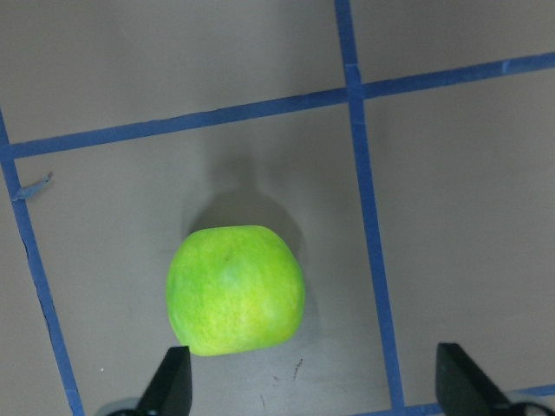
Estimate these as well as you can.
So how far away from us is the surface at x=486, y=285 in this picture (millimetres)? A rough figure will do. Close to 277 millimeters.
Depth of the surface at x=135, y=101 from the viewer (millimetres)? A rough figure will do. About 252 millimeters from the camera.
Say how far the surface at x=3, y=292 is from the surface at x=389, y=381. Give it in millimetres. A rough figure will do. Somewhere around 280 millimeters.
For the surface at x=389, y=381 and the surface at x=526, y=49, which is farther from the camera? The surface at x=389, y=381 sits farther back.
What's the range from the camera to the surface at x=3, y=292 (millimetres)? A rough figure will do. It's 276 millimeters away.
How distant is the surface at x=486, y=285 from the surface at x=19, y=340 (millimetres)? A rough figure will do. Looks like 330 millimeters.
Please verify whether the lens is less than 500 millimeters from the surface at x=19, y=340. yes
